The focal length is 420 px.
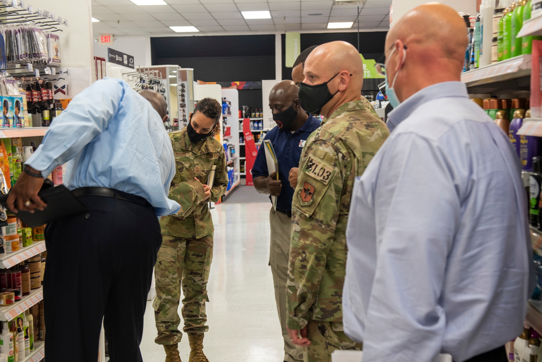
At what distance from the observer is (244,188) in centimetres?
1174

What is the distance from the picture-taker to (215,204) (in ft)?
29.5

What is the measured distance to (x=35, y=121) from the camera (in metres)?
2.65

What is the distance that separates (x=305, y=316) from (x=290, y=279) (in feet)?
0.47

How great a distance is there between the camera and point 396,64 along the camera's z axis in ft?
3.40

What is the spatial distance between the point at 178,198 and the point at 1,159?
98 centimetres

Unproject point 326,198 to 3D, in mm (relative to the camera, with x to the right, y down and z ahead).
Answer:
(192, 62, 1472)

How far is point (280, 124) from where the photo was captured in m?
2.91

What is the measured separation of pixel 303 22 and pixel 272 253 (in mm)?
10701

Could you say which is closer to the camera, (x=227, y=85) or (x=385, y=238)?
(x=385, y=238)

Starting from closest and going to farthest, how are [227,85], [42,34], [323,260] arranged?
[323,260] → [42,34] → [227,85]

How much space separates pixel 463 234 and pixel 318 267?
686 millimetres

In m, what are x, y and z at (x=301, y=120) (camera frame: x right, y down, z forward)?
(0.21, -0.41, 2.89)

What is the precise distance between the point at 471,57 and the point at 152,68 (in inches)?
201

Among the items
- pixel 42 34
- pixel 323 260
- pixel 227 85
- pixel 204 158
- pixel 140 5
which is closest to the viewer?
pixel 323 260

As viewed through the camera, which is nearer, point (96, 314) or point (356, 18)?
point (96, 314)

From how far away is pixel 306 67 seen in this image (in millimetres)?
1762

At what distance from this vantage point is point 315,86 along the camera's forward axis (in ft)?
5.65

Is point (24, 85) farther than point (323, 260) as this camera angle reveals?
Yes

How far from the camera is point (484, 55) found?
5.45ft

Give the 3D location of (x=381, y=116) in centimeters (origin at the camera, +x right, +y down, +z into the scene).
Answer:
(85, -50, 326)

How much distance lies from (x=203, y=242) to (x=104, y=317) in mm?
1165

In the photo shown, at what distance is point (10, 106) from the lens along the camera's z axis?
219cm
